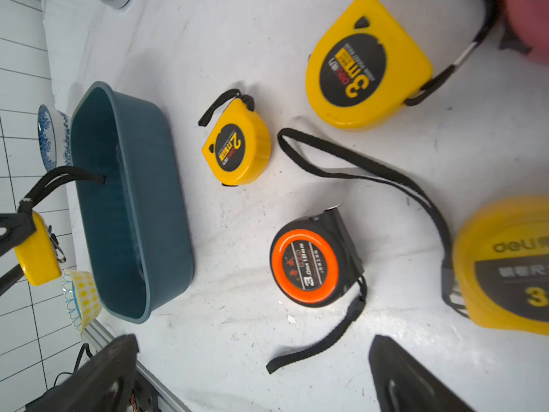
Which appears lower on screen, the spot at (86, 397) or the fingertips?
the spot at (86, 397)

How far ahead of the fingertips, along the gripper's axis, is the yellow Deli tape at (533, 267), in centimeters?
1.7 centimeters

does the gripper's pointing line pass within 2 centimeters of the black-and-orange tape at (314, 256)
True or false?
false

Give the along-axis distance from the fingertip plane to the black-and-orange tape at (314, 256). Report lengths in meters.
0.062 meters

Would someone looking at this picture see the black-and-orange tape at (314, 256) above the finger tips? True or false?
true

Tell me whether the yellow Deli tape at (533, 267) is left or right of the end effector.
right

